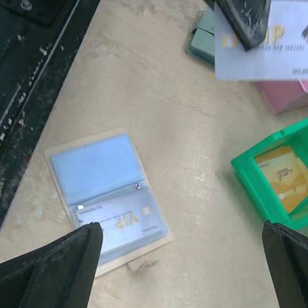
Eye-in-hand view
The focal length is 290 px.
To line up with the yellow-orange card near (286,173), the gripper must shift right.
Measured sideways from the fingers, the position of the green bin near (246,182) is 3 inches to the right.
The remaining forward travel before the fingers are even with the green bin near (246,182) is 7 inches.
